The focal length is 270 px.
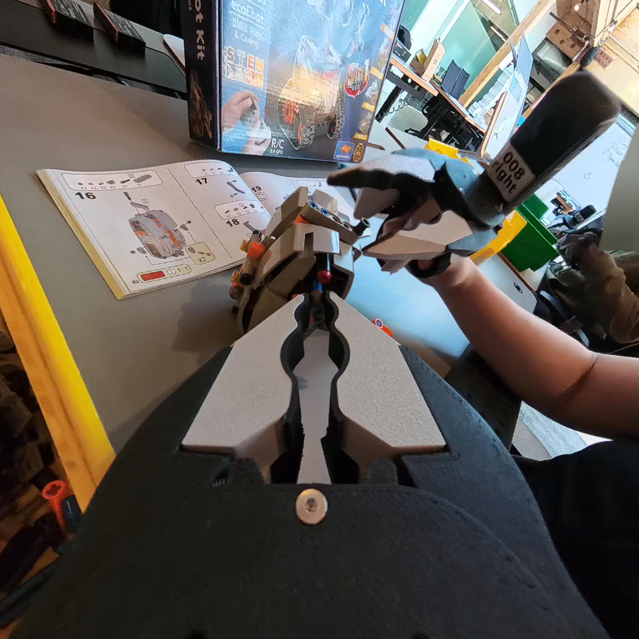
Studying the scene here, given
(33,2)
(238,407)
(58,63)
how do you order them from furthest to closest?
(33,2), (58,63), (238,407)

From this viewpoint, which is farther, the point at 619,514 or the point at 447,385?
the point at 619,514

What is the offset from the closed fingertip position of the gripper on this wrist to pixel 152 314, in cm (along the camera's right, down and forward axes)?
(-12.2, 1.0, 4.3)

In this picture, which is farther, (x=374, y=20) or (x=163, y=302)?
(x=374, y=20)

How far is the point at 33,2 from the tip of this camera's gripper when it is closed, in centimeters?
50.0

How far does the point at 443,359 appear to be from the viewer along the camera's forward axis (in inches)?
14.31

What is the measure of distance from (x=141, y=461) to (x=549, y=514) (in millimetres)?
364

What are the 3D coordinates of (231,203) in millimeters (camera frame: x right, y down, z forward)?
(-91, -119, 275)

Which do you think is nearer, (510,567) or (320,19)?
(510,567)

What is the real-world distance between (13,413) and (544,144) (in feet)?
1.155

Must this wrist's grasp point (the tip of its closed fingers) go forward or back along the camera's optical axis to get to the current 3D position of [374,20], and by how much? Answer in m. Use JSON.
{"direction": "forward", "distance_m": 0.215}

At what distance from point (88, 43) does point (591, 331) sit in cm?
145.9

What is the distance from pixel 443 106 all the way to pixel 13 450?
204.22 inches

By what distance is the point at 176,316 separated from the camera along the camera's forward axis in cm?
20.5

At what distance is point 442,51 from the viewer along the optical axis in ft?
8.280

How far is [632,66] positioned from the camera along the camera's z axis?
457.5cm

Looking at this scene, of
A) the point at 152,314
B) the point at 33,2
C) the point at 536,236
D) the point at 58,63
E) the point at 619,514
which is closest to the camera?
the point at 152,314

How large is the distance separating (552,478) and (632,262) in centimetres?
107.7

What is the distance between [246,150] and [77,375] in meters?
0.336

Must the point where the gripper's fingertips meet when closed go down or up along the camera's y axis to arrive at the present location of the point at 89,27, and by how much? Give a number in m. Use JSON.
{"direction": "up", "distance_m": 0.336}

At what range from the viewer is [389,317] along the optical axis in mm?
348

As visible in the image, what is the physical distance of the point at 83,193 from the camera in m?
0.214

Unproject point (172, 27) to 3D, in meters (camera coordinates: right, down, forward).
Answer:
(-0.801, -1.588, 1.457)

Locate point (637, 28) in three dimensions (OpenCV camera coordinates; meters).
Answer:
(5.376, -4.915, 4.527)

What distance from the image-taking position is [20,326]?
0.097m

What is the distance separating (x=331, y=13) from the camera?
1.044ft

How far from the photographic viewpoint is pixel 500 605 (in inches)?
1.54
